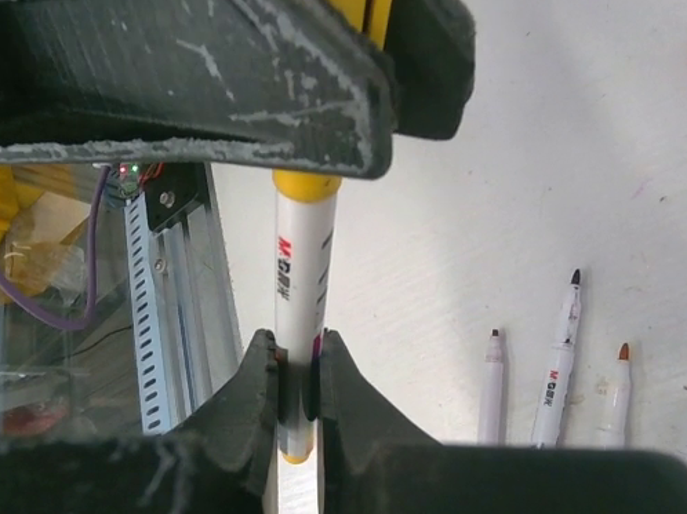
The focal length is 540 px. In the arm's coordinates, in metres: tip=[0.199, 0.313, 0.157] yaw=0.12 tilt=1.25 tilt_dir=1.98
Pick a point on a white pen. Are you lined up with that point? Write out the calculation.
White pen: at (302, 290)
Going straight down, the gripper lands at: (491, 374)
Error right in the picture: about 0.034 m (as if seen from straight overhead; perspective puts the point's pixel left of the landing spot)
Error up in the picture: about 0.002 m
Picture right, in the arm's axes = (cos(yaw), sin(yaw)) = (cos(0.12), sin(0.12)) = (0.993, 0.120)
Picture up, in the arm's axes = (-sin(yaw), cos(yaw)) = (-0.120, 0.993)
Move = error right * picture right + error up * picture up = 0.034 * (0.993, 0.120) + 0.002 * (-0.120, 0.993) = (0.034, 0.006) m
Goal = tip + move = (0.199, 0.313) + (0.034, 0.006) = (0.233, 0.319) m
Distance to move = sqrt(0.034^2 + 0.006^2) = 0.035 m
Lined up (within 0.02 m)? 0.035 >= 0.02, so no
